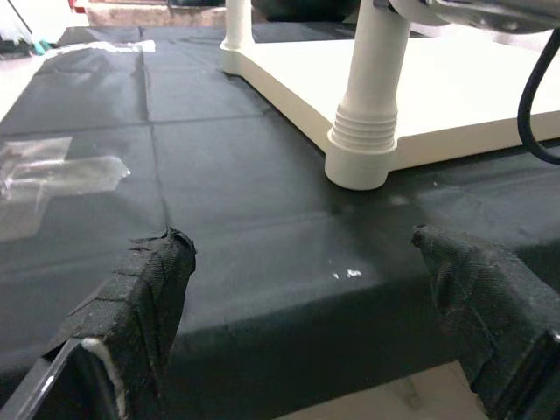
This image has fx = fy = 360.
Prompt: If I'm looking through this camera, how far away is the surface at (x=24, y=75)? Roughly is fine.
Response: It's about 49 cm away.

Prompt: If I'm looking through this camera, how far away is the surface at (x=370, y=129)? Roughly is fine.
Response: It's about 26 cm away.

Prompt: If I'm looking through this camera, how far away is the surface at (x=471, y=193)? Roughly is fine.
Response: It's about 30 cm away.

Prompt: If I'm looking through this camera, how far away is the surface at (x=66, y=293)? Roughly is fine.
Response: It's about 20 cm away.

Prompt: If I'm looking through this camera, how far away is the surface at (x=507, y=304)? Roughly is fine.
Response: It's about 7 cm away.

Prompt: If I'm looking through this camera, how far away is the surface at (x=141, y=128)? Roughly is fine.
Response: It's about 37 cm away.

